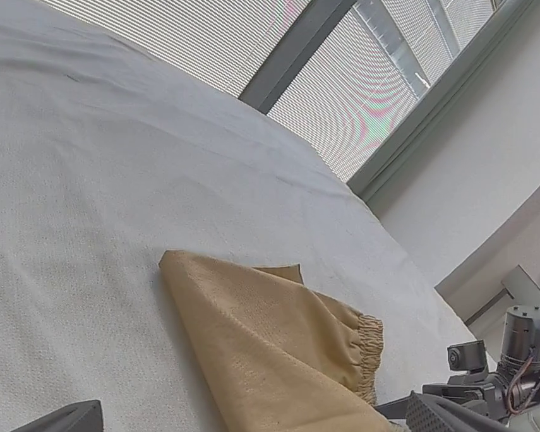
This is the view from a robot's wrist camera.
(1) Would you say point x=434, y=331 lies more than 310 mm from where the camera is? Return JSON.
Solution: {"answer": true}
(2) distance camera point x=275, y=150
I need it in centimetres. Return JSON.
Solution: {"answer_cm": 101.4}
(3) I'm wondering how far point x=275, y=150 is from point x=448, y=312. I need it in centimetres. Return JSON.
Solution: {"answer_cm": 75.6}
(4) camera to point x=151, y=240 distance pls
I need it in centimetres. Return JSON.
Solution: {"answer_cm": 31.0}
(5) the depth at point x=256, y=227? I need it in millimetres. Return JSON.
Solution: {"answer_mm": 490}
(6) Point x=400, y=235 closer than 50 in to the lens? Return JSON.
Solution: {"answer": false}
